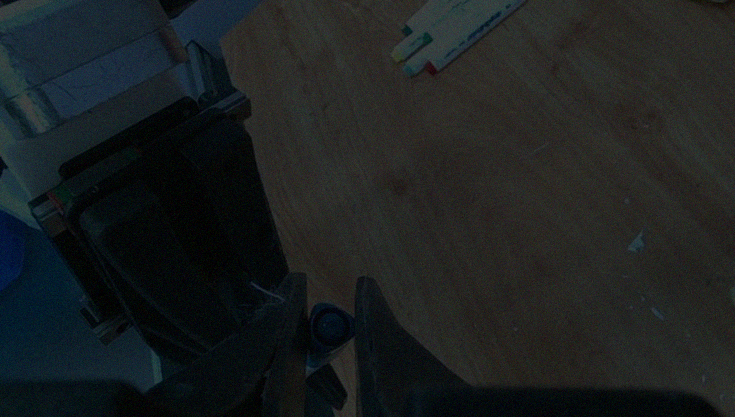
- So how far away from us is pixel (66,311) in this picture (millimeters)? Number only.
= 600
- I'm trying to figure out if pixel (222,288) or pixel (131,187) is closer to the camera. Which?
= pixel (131,187)
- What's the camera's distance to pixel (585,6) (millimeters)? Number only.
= 401
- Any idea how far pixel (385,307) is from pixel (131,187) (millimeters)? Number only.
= 90
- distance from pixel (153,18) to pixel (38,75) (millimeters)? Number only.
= 29
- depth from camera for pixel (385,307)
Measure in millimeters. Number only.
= 119
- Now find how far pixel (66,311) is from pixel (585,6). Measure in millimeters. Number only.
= 597
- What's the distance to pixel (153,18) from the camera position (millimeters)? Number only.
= 127
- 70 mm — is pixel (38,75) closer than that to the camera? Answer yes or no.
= no
